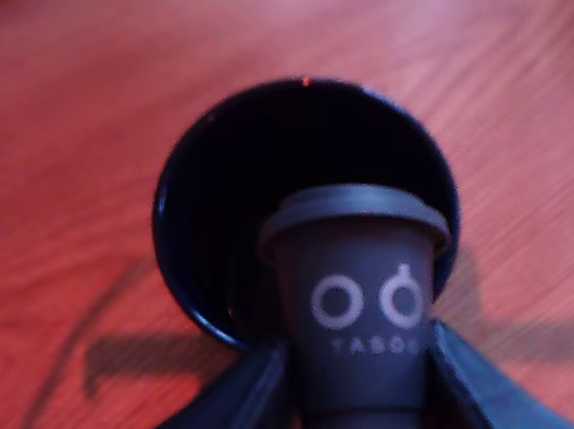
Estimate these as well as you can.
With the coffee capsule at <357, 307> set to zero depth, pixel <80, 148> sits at 19.6 centimetres.
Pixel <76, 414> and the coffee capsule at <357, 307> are 19.2 centimetres apart.
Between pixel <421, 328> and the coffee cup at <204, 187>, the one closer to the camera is pixel <421, 328>.
